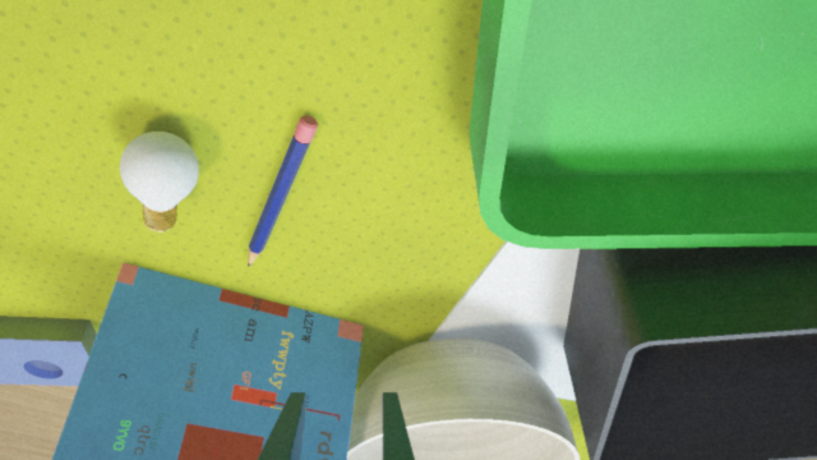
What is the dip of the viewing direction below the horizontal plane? 43°
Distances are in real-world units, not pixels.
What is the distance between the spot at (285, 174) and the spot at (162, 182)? 4.9 centimeters
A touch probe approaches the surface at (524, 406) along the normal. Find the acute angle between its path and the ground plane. 4°
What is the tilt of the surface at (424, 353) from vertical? 31°
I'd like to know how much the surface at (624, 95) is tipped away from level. 0°
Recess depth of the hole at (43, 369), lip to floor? 0.5 centimeters
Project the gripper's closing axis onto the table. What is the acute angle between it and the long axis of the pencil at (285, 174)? 67°
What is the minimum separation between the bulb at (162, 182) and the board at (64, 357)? 11.5 centimeters
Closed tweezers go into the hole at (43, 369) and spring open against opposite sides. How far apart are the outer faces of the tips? 2.1 centimeters
